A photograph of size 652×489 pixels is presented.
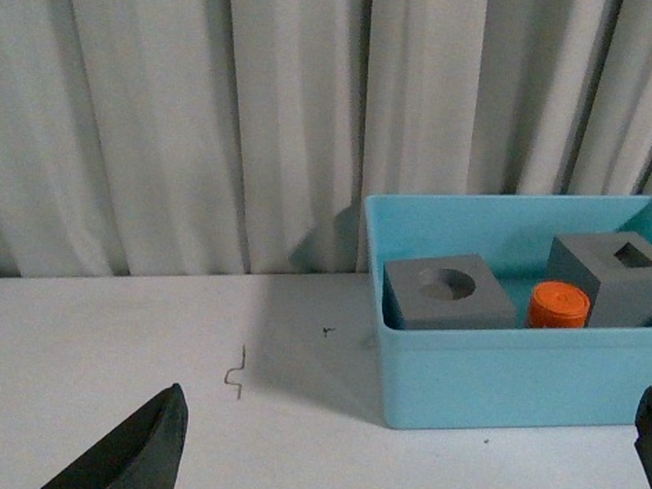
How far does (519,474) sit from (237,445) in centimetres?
21.2

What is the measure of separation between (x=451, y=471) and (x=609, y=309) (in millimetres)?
199

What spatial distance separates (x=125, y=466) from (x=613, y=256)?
49.9 centimetres

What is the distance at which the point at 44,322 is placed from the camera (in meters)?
0.564

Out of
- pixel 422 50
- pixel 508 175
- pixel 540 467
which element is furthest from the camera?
pixel 508 175

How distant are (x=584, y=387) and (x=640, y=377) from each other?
1.60 inches

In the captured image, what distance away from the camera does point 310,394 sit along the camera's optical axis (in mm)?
466

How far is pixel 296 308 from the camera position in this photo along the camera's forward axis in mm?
577

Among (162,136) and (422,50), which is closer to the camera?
(422,50)

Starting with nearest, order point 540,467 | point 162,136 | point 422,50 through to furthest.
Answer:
point 540,467 < point 422,50 < point 162,136

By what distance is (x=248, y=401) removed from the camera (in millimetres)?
461

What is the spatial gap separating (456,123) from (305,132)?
0.481 feet

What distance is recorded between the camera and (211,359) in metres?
0.509

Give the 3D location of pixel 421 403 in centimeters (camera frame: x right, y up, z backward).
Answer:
(7.2, -12.0, -40.7)

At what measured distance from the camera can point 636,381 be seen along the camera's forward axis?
39.4 cm

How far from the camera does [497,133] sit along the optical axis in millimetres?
566

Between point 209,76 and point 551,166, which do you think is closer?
point 209,76

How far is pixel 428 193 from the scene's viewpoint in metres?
0.575

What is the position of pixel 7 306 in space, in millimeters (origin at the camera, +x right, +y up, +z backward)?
(-335, -66, -589)

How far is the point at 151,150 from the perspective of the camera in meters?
0.554

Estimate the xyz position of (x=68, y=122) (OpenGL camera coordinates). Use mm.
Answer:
(-246, 116, -545)

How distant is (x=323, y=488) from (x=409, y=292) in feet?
0.547

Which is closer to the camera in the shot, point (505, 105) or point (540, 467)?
point (540, 467)
